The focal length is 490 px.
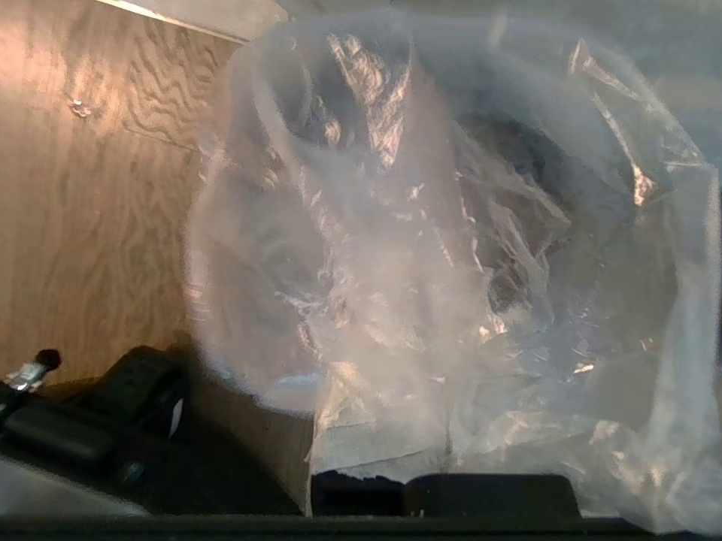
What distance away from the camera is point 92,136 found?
23.34 inches

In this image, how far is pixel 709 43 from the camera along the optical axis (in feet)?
1.511

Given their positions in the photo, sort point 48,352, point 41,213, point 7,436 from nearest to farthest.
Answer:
point 7,436 → point 48,352 → point 41,213

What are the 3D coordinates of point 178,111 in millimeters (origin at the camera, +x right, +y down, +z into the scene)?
(-211, -184, 566)

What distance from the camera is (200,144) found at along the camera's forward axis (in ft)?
1.875

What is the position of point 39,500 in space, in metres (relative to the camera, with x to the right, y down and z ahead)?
(-0.271, 0.195, 0.411)

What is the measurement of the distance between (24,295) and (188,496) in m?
0.416

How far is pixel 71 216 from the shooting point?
62.6 centimetres

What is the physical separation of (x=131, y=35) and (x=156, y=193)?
7.02 inches

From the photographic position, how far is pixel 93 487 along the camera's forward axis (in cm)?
40.6

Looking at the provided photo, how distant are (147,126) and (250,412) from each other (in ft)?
1.256

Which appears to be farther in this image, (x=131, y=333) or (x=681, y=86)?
(x=131, y=333)

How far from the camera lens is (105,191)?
609 mm

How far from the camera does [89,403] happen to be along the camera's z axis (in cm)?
52.4

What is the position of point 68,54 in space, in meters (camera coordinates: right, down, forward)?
(-0.343, -0.253, 0.572)

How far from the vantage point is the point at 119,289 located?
2.106 ft

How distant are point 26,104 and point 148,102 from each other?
0.162 meters

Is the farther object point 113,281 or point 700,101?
point 113,281

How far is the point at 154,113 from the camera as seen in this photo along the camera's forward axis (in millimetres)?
572

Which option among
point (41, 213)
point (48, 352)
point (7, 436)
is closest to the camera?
point (7, 436)

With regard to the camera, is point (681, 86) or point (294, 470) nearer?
point (681, 86)

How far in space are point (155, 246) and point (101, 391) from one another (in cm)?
18.4

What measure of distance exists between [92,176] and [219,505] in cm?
42.0
